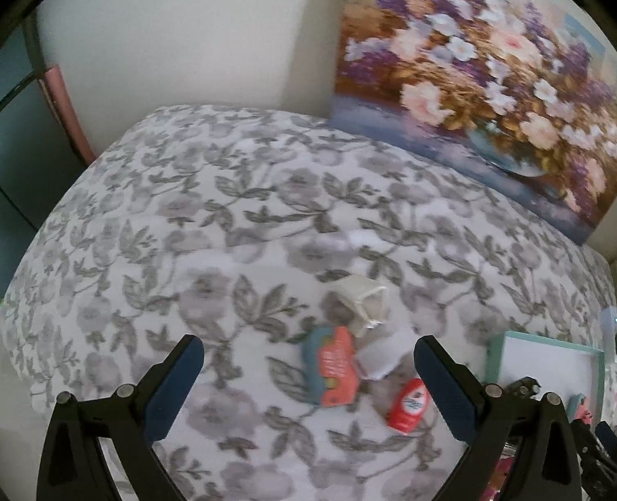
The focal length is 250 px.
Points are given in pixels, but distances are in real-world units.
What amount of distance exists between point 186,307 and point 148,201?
0.650 ft

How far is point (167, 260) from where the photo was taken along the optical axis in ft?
0.882

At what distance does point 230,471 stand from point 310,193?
332 millimetres

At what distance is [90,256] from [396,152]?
0.513 meters

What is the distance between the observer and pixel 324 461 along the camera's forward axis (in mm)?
164

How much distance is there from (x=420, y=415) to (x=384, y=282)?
0.464ft

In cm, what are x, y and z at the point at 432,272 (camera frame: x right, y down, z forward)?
(14.3, 2.3, 26.4)

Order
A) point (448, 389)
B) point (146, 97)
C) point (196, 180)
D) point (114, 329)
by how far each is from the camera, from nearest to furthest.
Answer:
point (448, 389), point (114, 329), point (196, 180), point (146, 97)

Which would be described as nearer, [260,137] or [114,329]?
[114,329]

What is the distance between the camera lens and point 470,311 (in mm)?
237

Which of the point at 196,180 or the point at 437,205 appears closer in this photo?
the point at 437,205

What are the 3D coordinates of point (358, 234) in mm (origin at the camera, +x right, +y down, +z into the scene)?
(57, -19, 284)

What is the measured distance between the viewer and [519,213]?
0.325 meters

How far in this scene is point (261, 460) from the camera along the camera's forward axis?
163mm

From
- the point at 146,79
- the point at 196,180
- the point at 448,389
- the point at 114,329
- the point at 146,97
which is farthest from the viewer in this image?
the point at 146,97

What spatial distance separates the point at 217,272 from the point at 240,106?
44.4 cm

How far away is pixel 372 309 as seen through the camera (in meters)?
0.202

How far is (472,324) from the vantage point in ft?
0.753

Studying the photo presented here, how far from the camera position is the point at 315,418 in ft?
0.614

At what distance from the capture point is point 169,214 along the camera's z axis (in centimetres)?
30.9

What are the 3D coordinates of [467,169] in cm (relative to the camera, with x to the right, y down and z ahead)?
(27.2, -14.3, 35.6)

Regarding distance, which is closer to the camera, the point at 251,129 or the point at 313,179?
the point at 313,179

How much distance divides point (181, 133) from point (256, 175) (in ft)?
0.788
